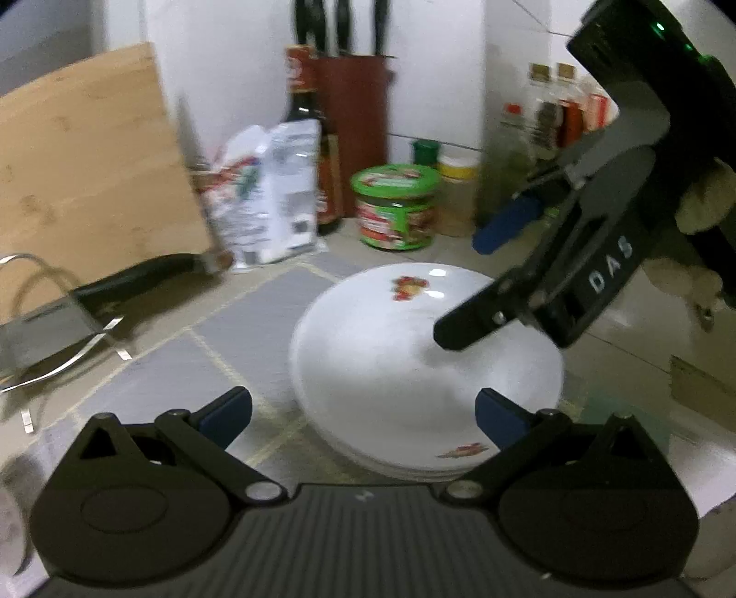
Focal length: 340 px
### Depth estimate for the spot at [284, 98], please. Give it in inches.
16.7 inches

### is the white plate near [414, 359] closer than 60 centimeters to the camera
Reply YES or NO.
YES

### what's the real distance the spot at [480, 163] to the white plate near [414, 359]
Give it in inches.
11.3 inches

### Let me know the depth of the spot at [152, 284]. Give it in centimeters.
27.0 centimeters

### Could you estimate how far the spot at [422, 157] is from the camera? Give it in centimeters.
41.2 centimeters

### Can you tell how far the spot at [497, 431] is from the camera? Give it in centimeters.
11.4 centimeters

